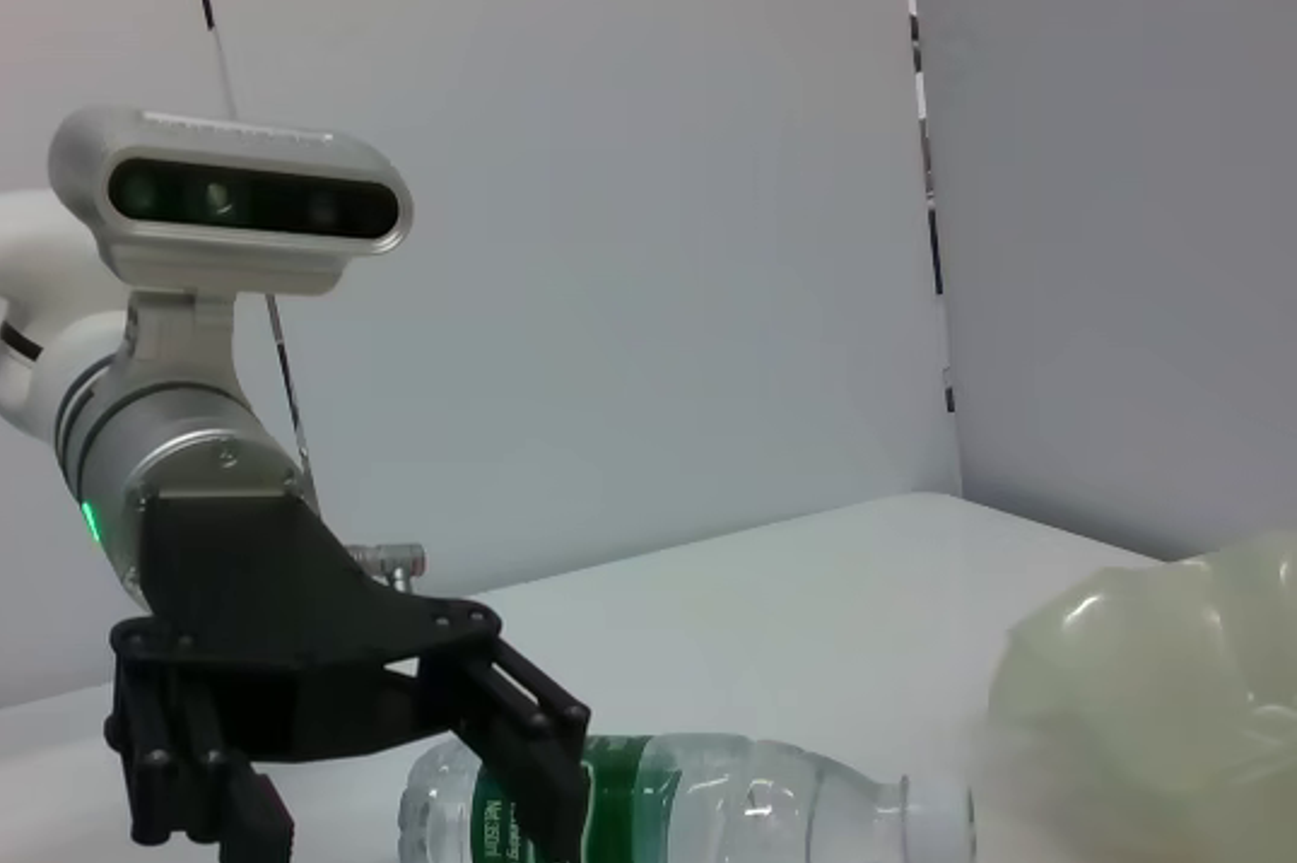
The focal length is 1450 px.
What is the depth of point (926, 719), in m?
0.597
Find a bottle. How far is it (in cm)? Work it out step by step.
Location: (714, 832)
Opposite edges: (401, 835), (972, 835)
Size in pixels = 972 − 401 = 571 px
Actual size ≈ 17.8 cm
Distance = focal length × actual size ÷ size in pixels = 1450 × 17.8 ÷ 571 = 45.2 cm
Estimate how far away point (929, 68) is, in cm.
86.5
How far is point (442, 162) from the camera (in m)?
0.828
